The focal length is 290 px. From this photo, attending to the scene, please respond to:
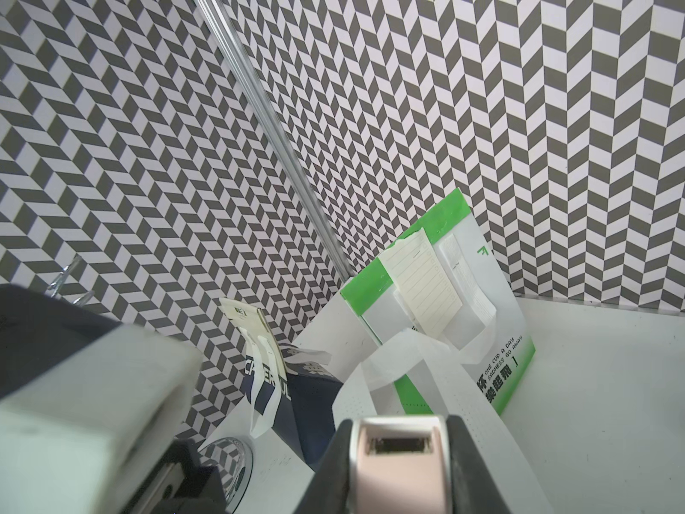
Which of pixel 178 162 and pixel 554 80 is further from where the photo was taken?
pixel 178 162

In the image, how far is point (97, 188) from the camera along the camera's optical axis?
1.708 ft

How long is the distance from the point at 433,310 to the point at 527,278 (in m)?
0.27

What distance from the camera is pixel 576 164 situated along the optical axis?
0.35m

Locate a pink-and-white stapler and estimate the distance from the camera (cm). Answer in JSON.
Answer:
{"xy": [400, 467], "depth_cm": 6.0}

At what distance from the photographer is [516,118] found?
36.8 cm

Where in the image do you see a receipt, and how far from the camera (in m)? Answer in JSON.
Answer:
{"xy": [425, 285], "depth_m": 0.327}

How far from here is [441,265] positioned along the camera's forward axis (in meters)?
0.34

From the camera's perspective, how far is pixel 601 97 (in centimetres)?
29.8

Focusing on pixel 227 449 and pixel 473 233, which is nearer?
pixel 473 233

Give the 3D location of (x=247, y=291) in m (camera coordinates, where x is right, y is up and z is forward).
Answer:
(-0.208, -0.077, 0.690)

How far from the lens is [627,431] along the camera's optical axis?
0.28m

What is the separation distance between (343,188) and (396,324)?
430mm

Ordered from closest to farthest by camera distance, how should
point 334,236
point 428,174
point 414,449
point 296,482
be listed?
point 414,449, point 296,482, point 428,174, point 334,236

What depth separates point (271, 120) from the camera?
68.5cm

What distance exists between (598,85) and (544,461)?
1.364 feet

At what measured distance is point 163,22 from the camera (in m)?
0.57

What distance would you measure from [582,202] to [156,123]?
70.1cm

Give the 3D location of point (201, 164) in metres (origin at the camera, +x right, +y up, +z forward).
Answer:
(-0.267, 0.166, 0.615)
